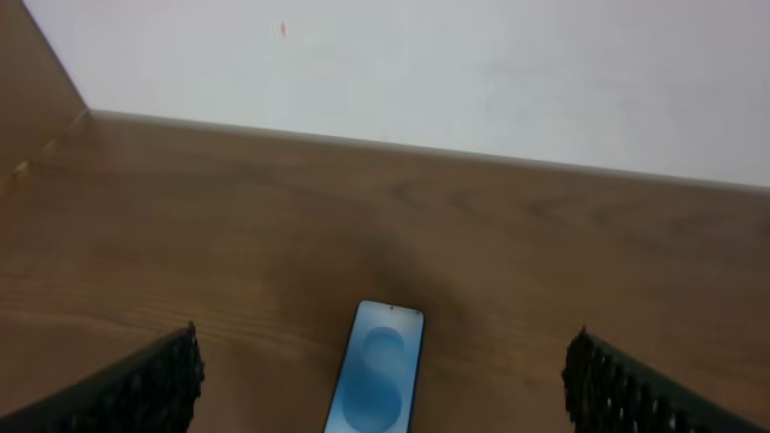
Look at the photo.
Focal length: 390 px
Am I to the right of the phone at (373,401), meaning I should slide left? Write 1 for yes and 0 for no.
1
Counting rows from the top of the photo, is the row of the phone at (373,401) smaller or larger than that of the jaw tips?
larger
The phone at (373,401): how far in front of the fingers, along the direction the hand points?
roughly 17.9 centimeters
